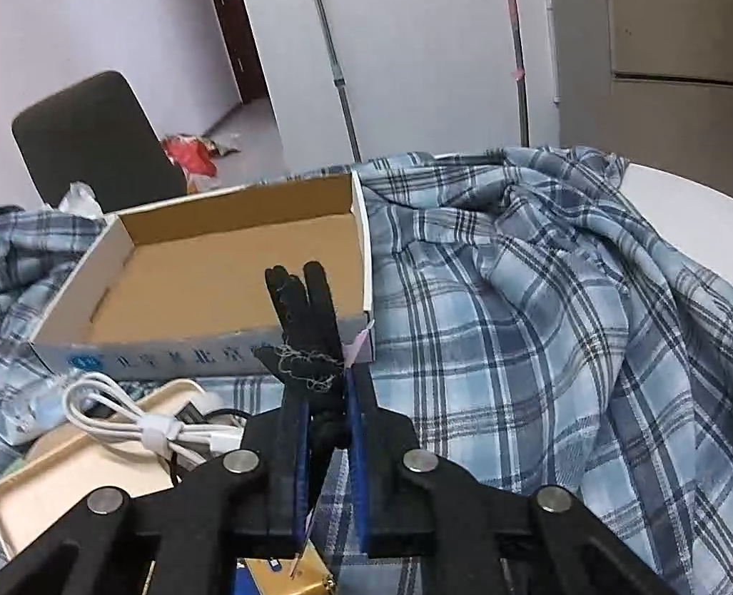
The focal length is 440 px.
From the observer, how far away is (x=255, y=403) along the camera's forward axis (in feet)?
0.790

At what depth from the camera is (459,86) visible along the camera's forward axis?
4.085 ft

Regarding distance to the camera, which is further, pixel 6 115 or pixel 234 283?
pixel 6 115

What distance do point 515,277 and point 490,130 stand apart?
4.050 ft

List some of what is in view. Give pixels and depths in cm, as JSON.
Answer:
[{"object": "green-grey pole", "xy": [327, 31], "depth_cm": 115.5}, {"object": "dark brown door", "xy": [227, 16], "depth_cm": 334.4}, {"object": "pinkish pole", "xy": [519, 65], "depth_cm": 91.7}]

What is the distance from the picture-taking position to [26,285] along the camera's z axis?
0.361 m

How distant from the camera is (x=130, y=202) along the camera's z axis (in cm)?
107.8

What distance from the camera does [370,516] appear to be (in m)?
0.073

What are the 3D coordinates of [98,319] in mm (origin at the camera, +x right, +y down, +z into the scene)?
(-225, 22, 321)

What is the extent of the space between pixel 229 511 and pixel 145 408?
7.24 inches

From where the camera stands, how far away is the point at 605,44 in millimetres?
739

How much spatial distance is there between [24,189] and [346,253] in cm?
200.6

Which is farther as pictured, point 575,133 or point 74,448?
point 575,133

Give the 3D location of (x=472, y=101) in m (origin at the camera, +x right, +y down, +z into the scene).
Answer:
(0.352, -0.613, 1.271)

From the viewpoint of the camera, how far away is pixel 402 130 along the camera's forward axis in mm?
1358

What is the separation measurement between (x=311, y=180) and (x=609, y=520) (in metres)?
0.337

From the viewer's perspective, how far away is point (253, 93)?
387.2 cm

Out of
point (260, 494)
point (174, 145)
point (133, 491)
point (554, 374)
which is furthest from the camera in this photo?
point (174, 145)
